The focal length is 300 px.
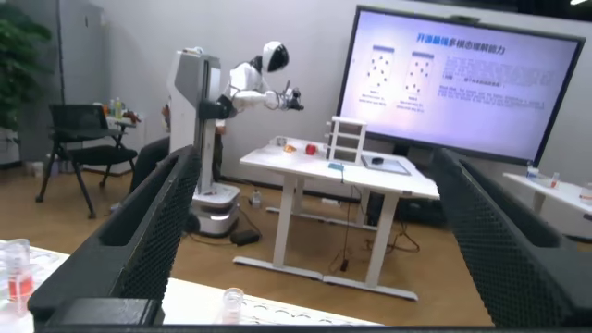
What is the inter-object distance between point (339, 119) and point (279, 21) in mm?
1658

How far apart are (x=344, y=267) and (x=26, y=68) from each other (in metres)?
2.980

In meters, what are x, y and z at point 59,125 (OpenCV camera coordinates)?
(-1.817, -0.343, 2.307)

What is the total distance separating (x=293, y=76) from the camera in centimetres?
320.1

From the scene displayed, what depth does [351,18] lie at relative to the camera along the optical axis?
2963mm

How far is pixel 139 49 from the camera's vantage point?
3.369 metres

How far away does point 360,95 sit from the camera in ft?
9.406

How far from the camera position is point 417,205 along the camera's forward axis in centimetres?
309.4

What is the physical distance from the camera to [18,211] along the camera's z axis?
223.1 centimetres

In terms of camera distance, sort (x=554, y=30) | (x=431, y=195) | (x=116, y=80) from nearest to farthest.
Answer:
1. (x=431, y=195)
2. (x=554, y=30)
3. (x=116, y=80)

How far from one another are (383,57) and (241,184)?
2.065 m

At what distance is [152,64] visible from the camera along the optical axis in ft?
11.127

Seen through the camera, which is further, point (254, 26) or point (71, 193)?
point (254, 26)

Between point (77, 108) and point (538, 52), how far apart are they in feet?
12.873

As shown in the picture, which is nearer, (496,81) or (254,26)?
(496,81)

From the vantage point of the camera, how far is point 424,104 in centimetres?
280.8

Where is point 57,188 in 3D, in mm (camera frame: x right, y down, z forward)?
(-2172, 173, 2736)
